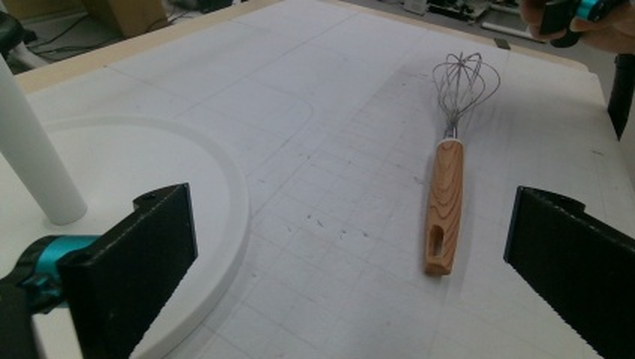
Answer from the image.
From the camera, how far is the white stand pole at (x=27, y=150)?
6.1 in.
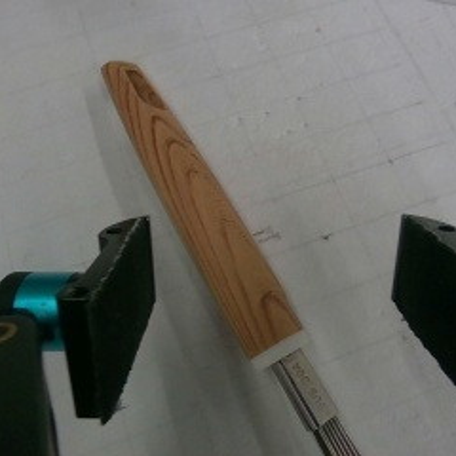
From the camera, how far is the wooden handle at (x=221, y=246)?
4.8 in.
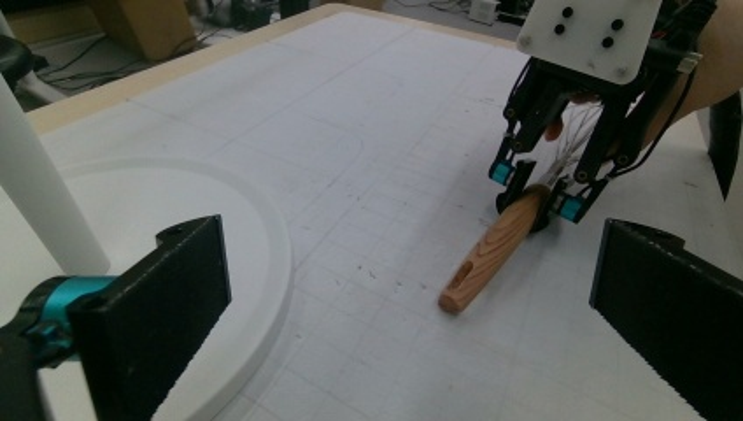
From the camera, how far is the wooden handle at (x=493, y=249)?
8.7 in.
